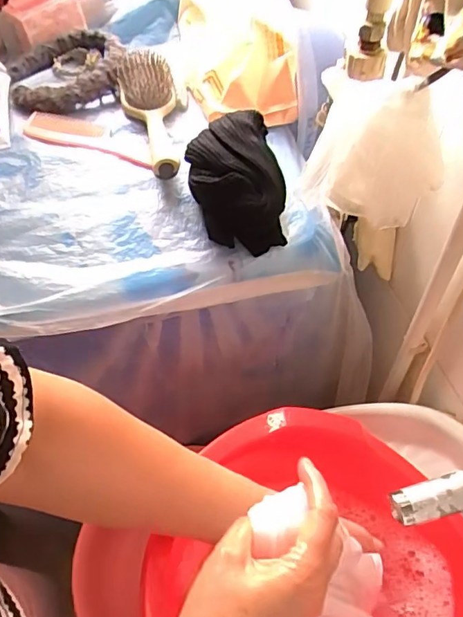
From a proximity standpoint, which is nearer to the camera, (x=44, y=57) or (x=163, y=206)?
(x=163, y=206)

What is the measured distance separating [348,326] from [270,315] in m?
0.12

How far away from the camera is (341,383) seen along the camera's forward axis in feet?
2.42

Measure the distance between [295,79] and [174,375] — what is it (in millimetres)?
405

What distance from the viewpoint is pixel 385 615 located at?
49.5 cm

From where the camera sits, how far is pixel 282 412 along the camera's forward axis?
19.84 inches

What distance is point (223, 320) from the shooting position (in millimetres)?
607

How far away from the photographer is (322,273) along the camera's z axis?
604 mm

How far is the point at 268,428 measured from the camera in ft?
1.62

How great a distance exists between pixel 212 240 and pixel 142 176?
0.13 metres

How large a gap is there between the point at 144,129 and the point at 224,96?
10.7 centimetres

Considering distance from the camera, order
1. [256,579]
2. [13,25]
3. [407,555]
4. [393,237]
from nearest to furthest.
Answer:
[256,579], [407,555], [393,237], [13,25]

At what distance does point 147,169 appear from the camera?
61.4 centimetres

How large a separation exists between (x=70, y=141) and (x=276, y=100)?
259 mm

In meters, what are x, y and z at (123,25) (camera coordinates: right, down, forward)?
(-0.159, -0.409, 0.772)

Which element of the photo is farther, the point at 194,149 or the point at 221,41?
the point at 221,41

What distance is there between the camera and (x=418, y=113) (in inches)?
17.64

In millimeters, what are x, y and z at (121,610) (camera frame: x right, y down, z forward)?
(-174, 477, 739)

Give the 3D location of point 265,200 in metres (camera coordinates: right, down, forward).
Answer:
(0.034, -0.108, 0.524)

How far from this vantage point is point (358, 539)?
1.348 feet

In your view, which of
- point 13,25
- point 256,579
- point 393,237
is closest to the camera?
point 256,579

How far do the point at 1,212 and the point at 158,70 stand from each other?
0.28m

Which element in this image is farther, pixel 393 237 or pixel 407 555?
pixel 393 237
